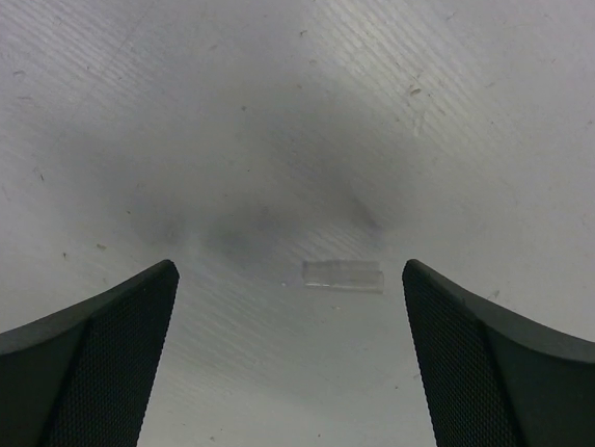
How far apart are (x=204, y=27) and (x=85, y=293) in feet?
0.39

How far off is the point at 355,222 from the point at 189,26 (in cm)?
9.2

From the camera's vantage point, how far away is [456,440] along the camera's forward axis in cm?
9.9

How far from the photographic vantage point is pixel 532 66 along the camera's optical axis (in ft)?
0.46

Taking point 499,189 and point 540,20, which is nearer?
point 540,20

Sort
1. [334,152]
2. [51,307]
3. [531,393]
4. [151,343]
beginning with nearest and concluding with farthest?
[531,393], [151,343], [334,152], [51,307]

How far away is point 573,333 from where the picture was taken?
0.19 meters

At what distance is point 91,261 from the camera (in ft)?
0.55

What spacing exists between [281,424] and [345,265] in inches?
3.96

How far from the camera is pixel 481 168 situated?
0.16 metres

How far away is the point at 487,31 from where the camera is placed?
0.444 feet

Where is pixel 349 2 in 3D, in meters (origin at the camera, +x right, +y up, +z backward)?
(0.017, 0.072, -0.130)

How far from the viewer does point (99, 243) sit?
16.3cm

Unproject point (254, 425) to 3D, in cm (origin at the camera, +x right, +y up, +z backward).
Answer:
(-2.2, -10.6, -21.1)

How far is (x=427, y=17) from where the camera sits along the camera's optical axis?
133mm

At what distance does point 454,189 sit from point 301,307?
82mm

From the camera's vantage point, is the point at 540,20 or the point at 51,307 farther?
the point at 51,307

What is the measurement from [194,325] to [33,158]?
0.09 meters

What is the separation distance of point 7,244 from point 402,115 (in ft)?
0.53

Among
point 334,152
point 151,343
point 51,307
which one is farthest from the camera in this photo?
point 51,307

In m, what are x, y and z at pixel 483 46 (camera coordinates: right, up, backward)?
(0.064, 0.061, -0.137)

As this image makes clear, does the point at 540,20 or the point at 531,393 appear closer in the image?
the point at 531,393

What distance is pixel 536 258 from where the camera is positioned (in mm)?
174
